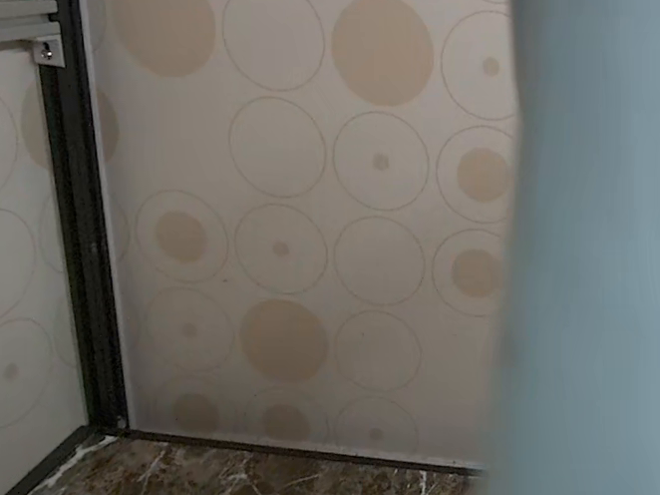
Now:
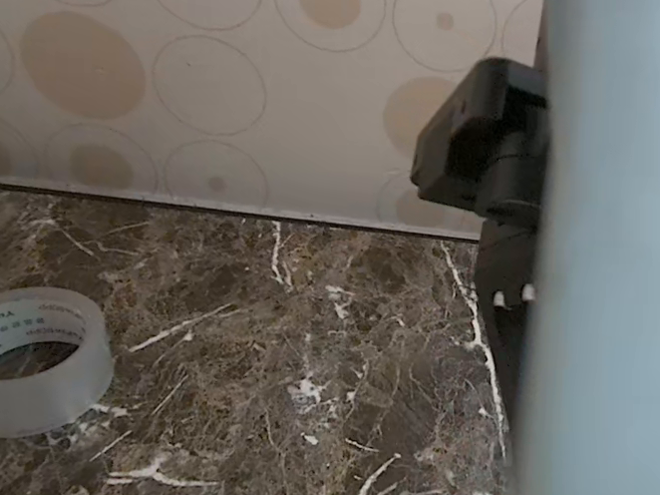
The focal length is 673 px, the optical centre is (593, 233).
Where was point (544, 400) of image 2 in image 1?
moved
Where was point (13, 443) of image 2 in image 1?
out of view
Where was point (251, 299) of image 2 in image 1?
out of view
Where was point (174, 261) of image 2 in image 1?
out of view
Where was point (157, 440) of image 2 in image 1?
out of view
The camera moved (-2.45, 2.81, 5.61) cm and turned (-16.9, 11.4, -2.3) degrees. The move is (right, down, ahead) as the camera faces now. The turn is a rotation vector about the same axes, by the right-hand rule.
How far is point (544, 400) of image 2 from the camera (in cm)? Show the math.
Match in image 1: it moved, so can't triangulate
Depth by eye ≈ 5.5 cm
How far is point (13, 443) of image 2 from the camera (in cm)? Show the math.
Match in image 1: out of view, so can't triangulate
Depth by eye ≈ 46.4 cm
